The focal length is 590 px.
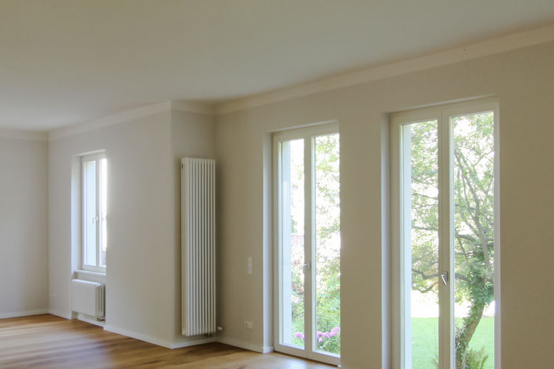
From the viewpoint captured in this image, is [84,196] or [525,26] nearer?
[525,26]

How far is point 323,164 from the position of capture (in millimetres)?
5541

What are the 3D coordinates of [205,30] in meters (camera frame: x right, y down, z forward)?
(-0.48, -0.99, 3.91)

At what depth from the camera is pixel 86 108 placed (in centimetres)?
643

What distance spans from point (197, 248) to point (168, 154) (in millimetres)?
1012

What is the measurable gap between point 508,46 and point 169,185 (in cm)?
333

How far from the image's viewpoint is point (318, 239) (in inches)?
218

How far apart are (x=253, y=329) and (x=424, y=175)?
7.71ft

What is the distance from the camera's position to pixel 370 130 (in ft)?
16.3

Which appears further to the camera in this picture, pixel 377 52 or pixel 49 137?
pixel 49 137

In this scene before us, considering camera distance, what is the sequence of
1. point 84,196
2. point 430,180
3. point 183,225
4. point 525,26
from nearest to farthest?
point 525,26, point 430,180, point 183,225, point 84,196

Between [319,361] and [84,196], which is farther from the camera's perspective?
[84,196]

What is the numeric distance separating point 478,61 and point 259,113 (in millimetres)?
2237

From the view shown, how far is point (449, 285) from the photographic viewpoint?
15.0ft

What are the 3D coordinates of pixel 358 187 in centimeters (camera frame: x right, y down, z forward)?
(67, 4, 505)

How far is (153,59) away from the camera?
4546 millimetres

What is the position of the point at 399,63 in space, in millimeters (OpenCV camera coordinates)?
(933, -929, 4792)

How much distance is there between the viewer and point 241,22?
3.77 meters

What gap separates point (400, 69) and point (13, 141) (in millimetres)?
5459

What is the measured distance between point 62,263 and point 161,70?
13.3 ft

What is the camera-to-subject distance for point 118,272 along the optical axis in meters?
6.66

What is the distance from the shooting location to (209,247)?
6.14 metres

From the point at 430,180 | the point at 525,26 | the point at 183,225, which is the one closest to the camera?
the point at 525,26
